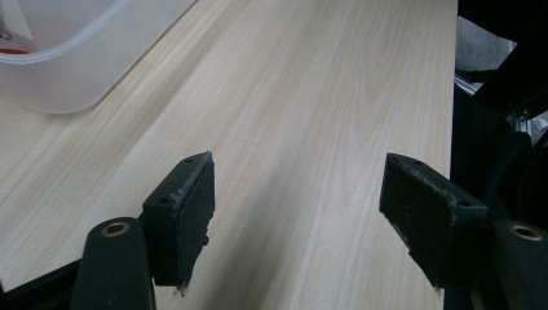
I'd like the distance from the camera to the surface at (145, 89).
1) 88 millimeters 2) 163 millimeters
2
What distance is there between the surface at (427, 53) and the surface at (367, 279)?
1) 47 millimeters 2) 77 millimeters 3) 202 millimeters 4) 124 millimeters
3
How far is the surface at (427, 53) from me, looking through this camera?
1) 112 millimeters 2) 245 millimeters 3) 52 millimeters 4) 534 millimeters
2
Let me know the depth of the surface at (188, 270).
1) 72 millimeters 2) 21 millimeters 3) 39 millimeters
1
